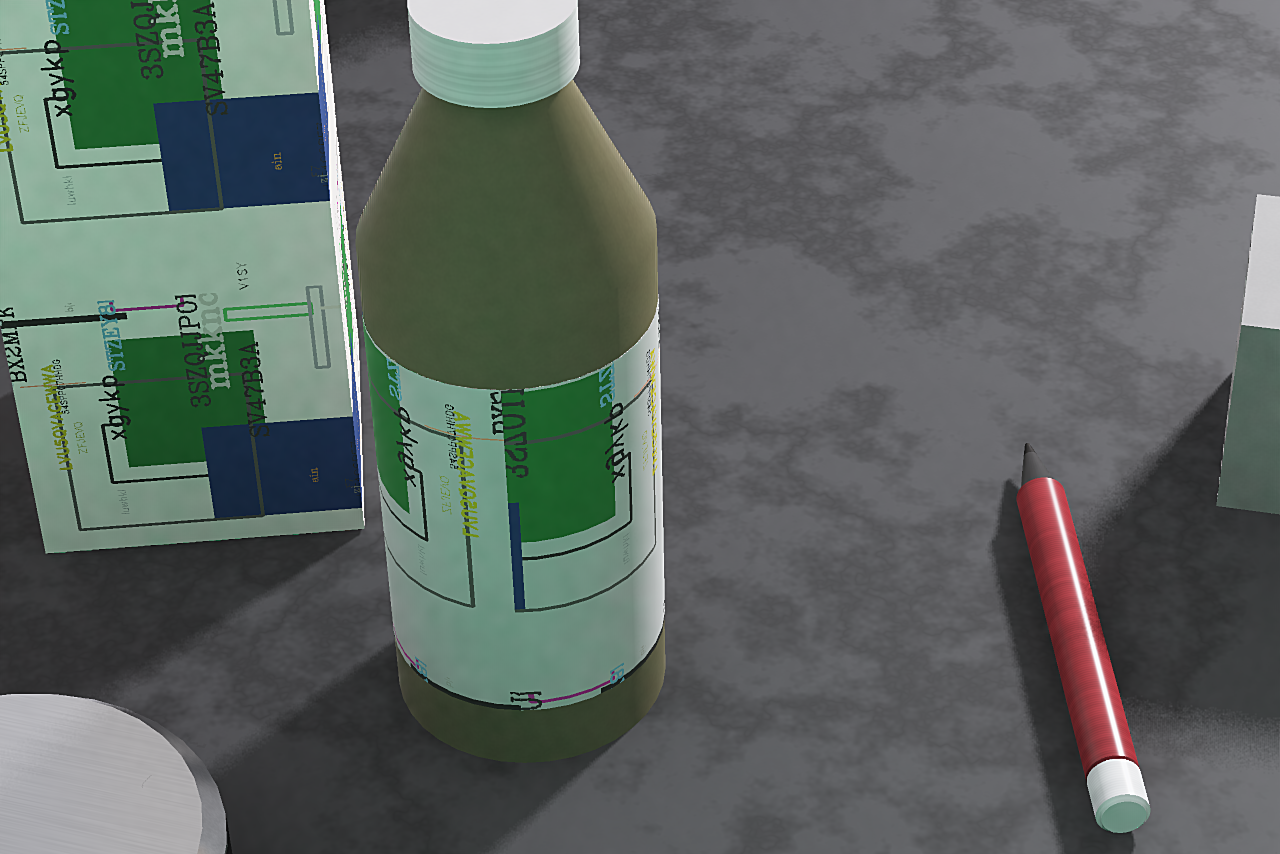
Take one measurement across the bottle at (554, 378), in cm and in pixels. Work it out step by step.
True span ~ 5.5 cm
Endpoints: (369, 384), (659, 376)
Span in pixels = sqrt((659 - 369)**2 + (384 - 376)**2) = 290 px
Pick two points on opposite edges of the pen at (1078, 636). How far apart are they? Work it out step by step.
True span ~ 1.1 cm
Endpoints: (1052, 643), (1102, 631)
Span in pixels = sqrt((1102 - 1052)**2 + (643 - 631)**2) = 51 px
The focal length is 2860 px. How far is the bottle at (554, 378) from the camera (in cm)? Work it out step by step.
Distance from the camera = focal length * true span / span in pixels = 2860 * 5.5 / 290 = 54.2 cm
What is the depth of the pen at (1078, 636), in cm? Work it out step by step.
Distance from the camera = focal length * true span / span in pixels = 2860 * 1.1 / 51 = 61.7 cm
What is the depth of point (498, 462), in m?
0.533
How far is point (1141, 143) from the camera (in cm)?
75.7
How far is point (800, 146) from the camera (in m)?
0.759
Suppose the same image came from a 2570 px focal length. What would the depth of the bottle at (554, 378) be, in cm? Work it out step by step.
Distance from the camera = focal length * true span / span in pixels = 2570 * 5.5 / 290 = 48.7 cm
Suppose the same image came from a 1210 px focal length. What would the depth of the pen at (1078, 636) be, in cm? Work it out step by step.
Distance from the camera = focal length * true span / span in pixels = 1210 * 1.1 / 51 = 26.1 cm
